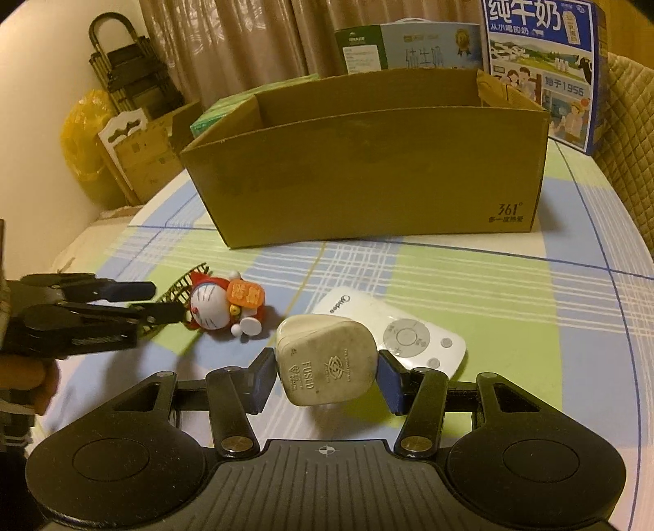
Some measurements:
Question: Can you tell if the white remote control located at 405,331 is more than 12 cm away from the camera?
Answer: yep

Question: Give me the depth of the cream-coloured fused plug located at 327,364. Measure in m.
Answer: Around 0.123 m.

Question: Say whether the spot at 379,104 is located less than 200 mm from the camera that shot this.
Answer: nope

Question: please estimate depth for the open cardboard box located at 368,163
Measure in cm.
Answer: It's about 24.1 cm away.

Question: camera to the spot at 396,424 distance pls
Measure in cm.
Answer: Depth: 17.5 cm.

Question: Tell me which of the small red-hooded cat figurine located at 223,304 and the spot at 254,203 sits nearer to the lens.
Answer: The small red-hooded cat figurine located at 223,304 is nearer the lens.

